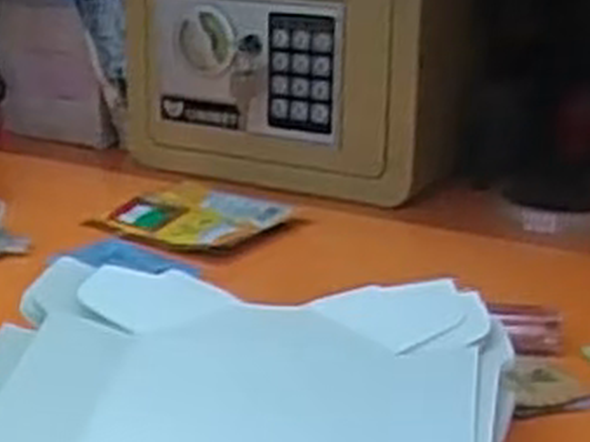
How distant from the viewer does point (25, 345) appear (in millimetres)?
464

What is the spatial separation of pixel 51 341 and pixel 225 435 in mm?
88

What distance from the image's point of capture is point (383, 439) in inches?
16.48

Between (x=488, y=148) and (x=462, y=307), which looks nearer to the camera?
(x=462, y=307)

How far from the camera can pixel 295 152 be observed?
791 mm

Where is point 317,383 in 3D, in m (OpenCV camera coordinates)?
(0.009, 0.063, 0.454)

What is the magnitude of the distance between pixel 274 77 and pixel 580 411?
13.71 inches

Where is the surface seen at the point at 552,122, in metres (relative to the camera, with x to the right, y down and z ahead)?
(0.170, -0.065, 0.773)

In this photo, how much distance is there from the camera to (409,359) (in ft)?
1.509

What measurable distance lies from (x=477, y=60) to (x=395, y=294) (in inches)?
15.54

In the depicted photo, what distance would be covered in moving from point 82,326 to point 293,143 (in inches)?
13.19

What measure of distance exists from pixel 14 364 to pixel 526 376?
0.768 ft

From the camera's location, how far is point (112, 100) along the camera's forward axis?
0.871m

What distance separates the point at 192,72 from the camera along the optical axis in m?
0.809

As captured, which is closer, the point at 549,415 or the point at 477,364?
the point at 477,364

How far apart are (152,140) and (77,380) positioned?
1.380ft

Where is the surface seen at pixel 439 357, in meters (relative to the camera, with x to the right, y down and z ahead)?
(0.056, 0.053, 0.457)

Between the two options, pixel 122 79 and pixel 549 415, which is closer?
pixel 549 415

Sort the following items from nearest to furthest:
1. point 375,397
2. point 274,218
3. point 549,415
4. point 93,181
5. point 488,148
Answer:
point 375,397, point 549,415, point 274,218, point 488,148, point 93,181

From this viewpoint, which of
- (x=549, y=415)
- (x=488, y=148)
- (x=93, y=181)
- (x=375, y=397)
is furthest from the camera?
(x=93, y=181)

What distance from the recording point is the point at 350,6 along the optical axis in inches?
29.39

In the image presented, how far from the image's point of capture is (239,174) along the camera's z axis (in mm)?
816

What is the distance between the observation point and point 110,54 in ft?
2.874
